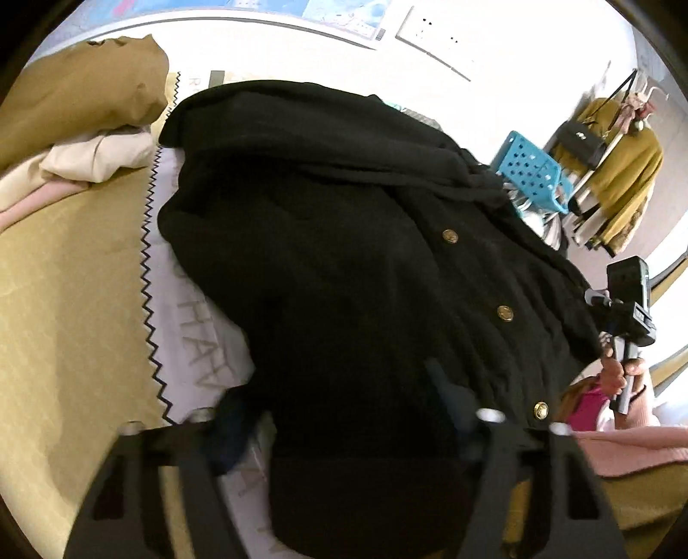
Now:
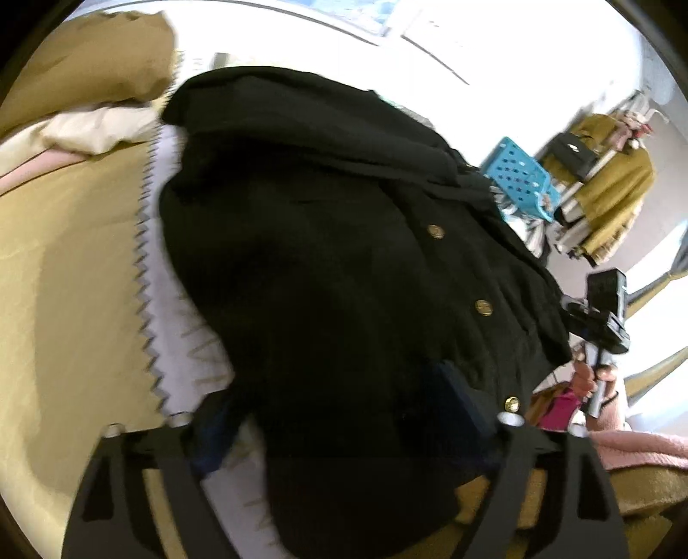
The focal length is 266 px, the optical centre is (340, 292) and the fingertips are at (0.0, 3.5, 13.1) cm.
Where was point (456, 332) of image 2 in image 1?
[476, 340]
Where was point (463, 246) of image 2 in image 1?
[477, 248]
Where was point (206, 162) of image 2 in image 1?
[206, 181]
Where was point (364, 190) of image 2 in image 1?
[369, 198]
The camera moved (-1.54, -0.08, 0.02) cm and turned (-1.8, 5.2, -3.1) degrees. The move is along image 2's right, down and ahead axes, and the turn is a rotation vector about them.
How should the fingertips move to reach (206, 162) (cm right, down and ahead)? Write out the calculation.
In image 1: (206, 181)
Lens distortion: noticeable, but triangulation still works here
With the camera's turn undone = (206, 181) rotated by (1.8, -5.2, 3.1) degrees = (179, 157)
Shift in x = 179 - 206 = -27 px
Pixels from centre = 179 - 340 = -161 px
Depth = (focal length * move right - pixels from centre * move ahead) / shift = (266 * (-1.54) - (-161) * 0.02) / (-27) = (-409.64 - (-3.22)) / (-27) = -406.42 / (-27) = 15.1 cm
Right of the camera ~ -9.3 cm
Down from the camera ~ -9.0 cm
From the fingertips = (right, down, depth) - fingertips = (-9.3, -9.0, 15.1) - (0.0, 3.5, 13.1) = (-9.3, -12.5, 2.0) cm
Would closing now pinch that exact spot? no
